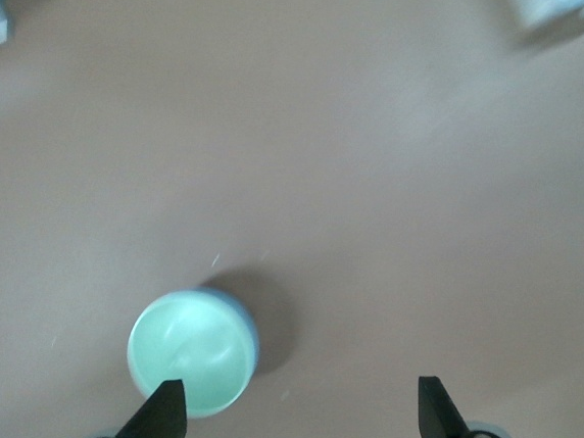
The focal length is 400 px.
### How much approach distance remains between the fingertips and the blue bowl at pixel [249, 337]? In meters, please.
0.249 m.

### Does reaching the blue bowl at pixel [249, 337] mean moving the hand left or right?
Left.

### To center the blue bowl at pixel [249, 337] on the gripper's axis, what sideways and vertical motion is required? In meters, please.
0.071 m left and 0.071 m down.

